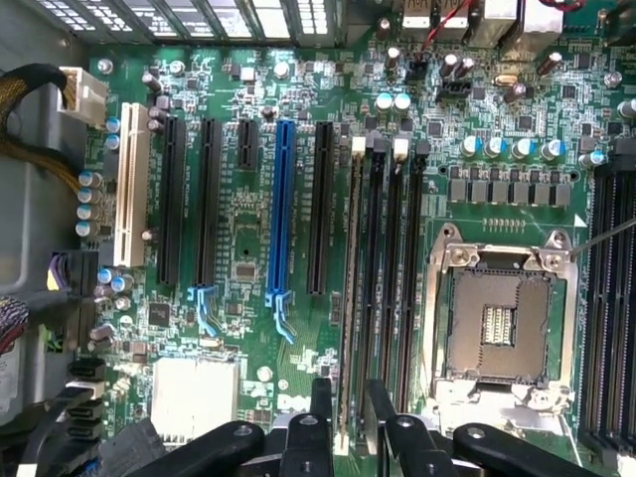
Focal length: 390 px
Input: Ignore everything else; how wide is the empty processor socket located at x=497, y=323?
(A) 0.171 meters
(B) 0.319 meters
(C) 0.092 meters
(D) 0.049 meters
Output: D
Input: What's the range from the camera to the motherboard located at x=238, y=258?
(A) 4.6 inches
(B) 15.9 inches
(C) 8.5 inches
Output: C
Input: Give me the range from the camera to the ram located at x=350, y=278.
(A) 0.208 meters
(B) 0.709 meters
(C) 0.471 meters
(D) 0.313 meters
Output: A
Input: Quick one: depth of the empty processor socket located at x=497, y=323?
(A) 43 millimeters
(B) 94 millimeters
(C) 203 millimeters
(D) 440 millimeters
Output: C
